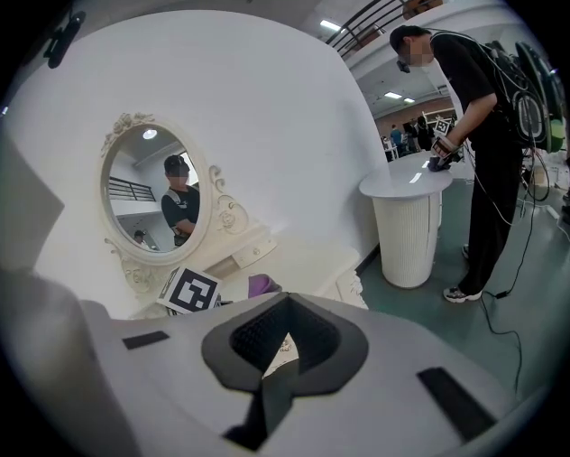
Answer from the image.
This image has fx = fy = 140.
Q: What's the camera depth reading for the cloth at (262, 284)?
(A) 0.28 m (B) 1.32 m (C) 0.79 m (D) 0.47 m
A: A
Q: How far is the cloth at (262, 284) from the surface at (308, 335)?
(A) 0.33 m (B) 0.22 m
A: B
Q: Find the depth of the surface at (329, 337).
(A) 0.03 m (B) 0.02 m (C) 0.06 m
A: C
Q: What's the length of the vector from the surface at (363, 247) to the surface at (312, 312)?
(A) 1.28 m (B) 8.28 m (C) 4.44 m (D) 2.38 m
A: A
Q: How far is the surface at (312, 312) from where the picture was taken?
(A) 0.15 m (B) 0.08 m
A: B
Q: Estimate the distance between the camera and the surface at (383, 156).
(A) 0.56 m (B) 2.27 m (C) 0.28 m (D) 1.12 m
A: D
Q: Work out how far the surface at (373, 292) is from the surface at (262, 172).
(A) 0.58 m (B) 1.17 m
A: B
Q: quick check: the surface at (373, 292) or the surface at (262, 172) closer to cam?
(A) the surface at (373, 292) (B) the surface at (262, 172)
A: B
